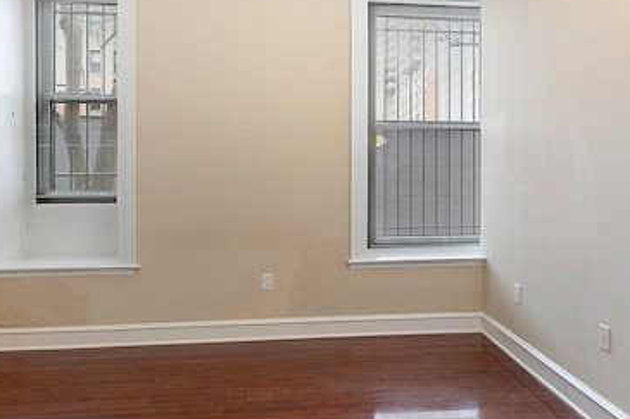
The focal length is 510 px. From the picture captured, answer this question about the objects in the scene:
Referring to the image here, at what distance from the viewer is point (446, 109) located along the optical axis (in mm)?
3927

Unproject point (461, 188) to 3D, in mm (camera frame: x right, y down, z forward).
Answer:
(1191, -171, 3982)

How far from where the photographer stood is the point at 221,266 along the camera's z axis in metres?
3.58

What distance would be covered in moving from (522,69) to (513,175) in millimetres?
645

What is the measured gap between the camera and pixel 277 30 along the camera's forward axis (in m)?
3.51

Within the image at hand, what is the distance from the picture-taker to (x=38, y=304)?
352cm

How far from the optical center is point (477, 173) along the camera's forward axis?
3957mm

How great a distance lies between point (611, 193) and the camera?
2068 millimetres

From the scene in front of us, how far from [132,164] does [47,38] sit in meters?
1.27

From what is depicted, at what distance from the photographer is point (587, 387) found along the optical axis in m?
2.30

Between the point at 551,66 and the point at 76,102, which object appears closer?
the point at 551,66

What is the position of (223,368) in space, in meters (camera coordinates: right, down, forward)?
(-0.53, 0.93, 3.11)

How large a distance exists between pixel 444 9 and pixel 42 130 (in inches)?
125

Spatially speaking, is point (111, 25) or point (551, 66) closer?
point (551, 66)

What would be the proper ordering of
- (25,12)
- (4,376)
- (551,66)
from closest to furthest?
(551,66)
(4,376)
(25,12)

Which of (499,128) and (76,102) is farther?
(76,102)

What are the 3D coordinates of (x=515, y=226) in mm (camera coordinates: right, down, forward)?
(1269, 106, 3093)

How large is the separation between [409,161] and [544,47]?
58.5 inches

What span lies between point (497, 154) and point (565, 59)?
0.99 meters

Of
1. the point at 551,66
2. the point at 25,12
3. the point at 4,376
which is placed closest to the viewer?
the point at 551,66

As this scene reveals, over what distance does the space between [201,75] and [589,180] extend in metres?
2.53

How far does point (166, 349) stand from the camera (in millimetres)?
3469

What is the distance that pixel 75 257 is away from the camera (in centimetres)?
383
